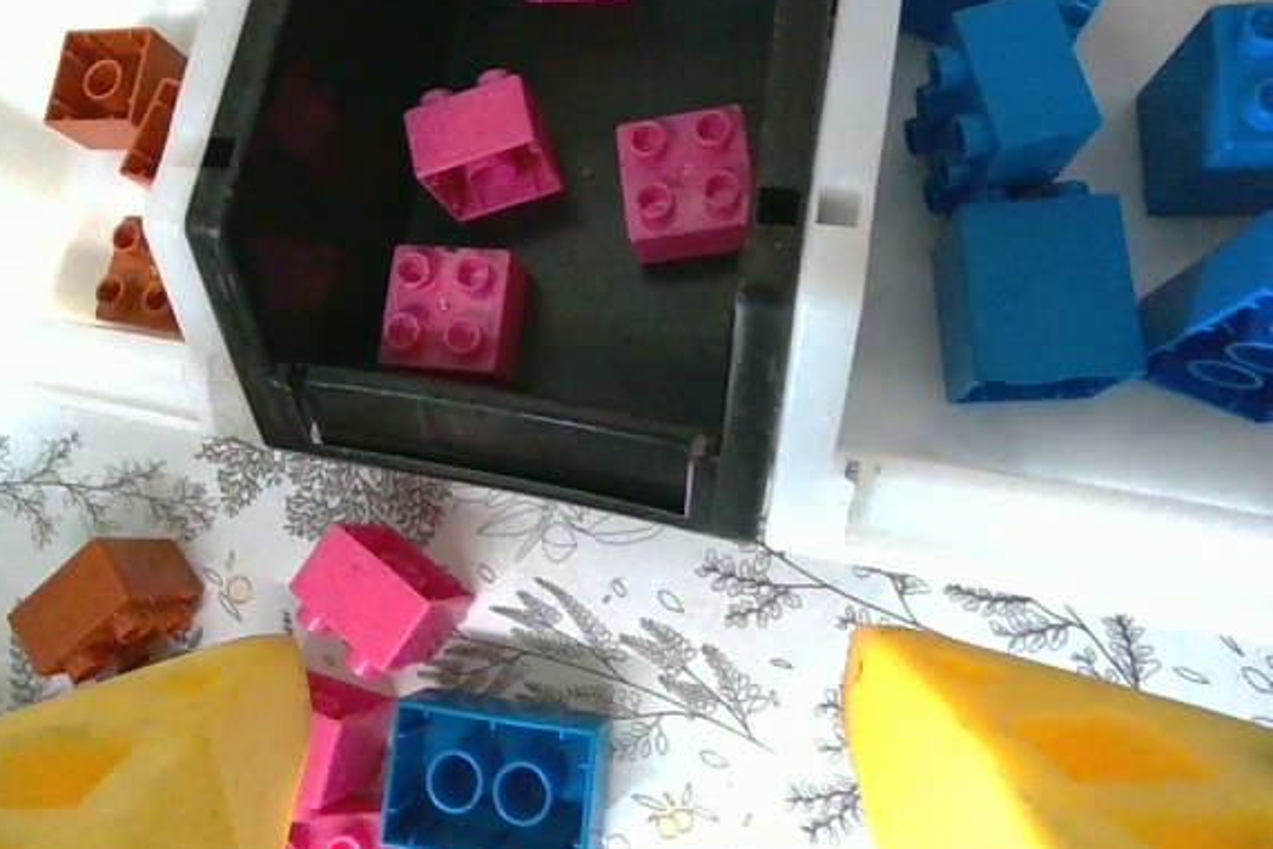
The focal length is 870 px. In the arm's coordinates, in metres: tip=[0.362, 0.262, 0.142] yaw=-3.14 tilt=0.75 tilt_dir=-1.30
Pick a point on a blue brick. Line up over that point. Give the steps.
Blue brick: at (493, 778)
Where the gripper would land: (699, 631)
Error right in the picture ≈ -0.045 m
Error up in the picture ≈ -0.031 m
Picture right, in the arm's axes = (cos(yaw), sin(yaw)) = (cos(-3.14), sin(-3.14)) = (-1.000, -0.002)
Picture up, in the arm's axes = (-sin(yaw), cos(yaw)) = (0.002, -1.000)
Move = error right × picture right + error up × picture up = -0.045 × (-1.000, -0.002) + (-0.031) × (0.002, -1.000) = (0.045, 0.031) m
Goal = tip + move = (0.362, 0.262) + (0.045, 0.031) = (0.407, 0.293) m
Distance to move = √(0.045² + 0.031²) = 0.055 m
Lined up to begin with (within 0.02 m)? 0.055 ≥ 0.02, so no
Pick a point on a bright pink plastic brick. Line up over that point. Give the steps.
Bright pink plastic brick: at (685, 168)
Where the gripper would land: (699, 631)
Error right in the picture ≈ 0.006 m
Error up in the picture ≈ 0.109 m
Picture right, in the arm's axes = (cos(yaw), sin(yaw)) = (cos(-3.14), sin(-3.14)) = (-1.000, -0.002)
Picture up, in the arm's axes = (-sin(yaw), cos(yaw)) = (0.002, -1.000)
Move = error right × picture right + error up × picture up = 0.006 × (-1.000, -0.002) + 0.109 × (0.002, -1.000) = (-0.006, -0.109) m
Goal = tip + move = (0.362, 0.262) + (-0.006, -0.109) = (0.356, 0.153) m
Distance to move = √((-0.006)² + (-0.109)²) = 0.109 m
Lined up to begin with (within 0.02 m)? 0.109 ≥ 0.02, so no
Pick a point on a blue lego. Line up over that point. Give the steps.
Blue lego: at (1207, 110)
Where the gripper would land: (699, 631)
Error right in the picture ≈ 0.114 m
Error up in the picture ≈ 0.101 m
Picture right, in the arm's axes = (cos(yaw), sin(yaw)) = (cos(-3.14), sin(-3.14)) = (-1.000, -0.002)
Picture up, in the arm's axes = (-sin(yaw), cos(yaw)) = (0.002, -1.000)
Move = error right × picture right + error up × picture up = 0.114 × (-1.000, -0.002) + 0.101 × (0.002, -1.000) = (-0.114, -0.101) m
Goal = tip + move = (0.362, 0.262) + (-0.114, -0.101) = (0.248, 0.161) m
Distance to move = √((-0.114)² + (-0.101)²) = 0.152 m
Lined up to begin with (within 0.02 m)? 0.152 ≥ 0.02, so no
